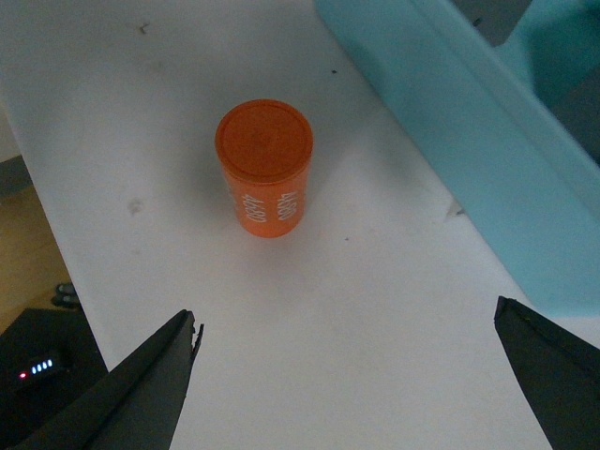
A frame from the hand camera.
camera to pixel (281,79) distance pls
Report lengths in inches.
Approx. 10.9 inches.
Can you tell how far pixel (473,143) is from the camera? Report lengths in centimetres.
Approx. 20.4 centimetres.
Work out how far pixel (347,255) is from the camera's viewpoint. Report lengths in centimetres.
Approx. 23.7 centimetres.
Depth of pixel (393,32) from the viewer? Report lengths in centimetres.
Approx. 22.3 centimetres.
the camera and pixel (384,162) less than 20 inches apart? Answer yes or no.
Yes.
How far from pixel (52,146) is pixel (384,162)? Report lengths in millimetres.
Approx. 227 millimetres.
